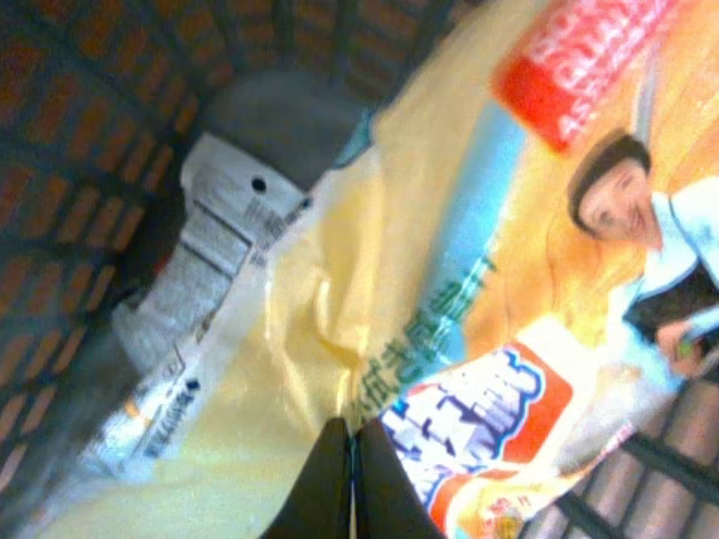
How far away does pixel (x=75, y=196) sit from the point where this was shot? Round it. Answer: 0.20 metres
distance from camera to pixel (x=193, y=250)? Round it. Answer: 0.24 metres
What distance is pixel (x=101, y=343) from the camera at? Round it. Answer: 0.27 metres
what's the real distance pixel (x=75, y=196) to pixel (x=234, y=77)
Round it. Answer: 0.11 metres
Okay, pixel (x=234, y=77) versus pixel (x=98, y=169): which one's closer to the camera? Answer: Pixel (x=98, y=169)
